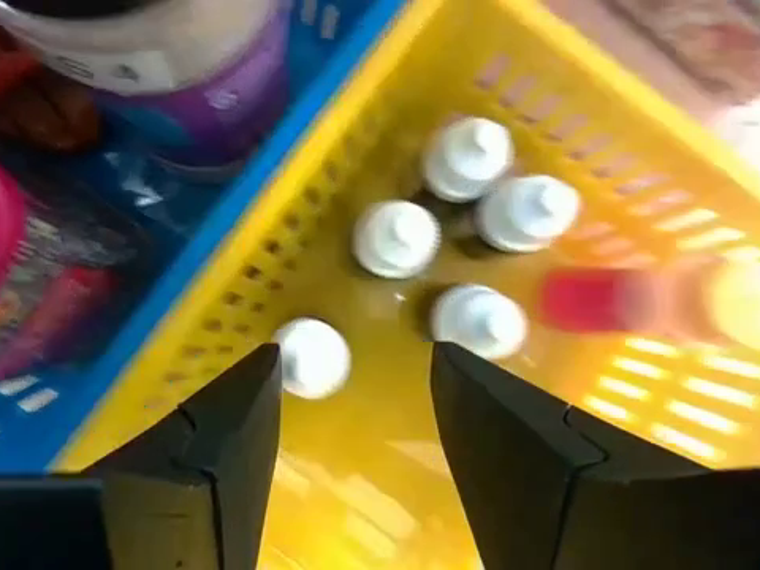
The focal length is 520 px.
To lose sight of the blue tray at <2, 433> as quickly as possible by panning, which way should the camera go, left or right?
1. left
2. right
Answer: 2
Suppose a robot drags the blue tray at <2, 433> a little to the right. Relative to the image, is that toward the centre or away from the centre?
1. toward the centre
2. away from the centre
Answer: 1
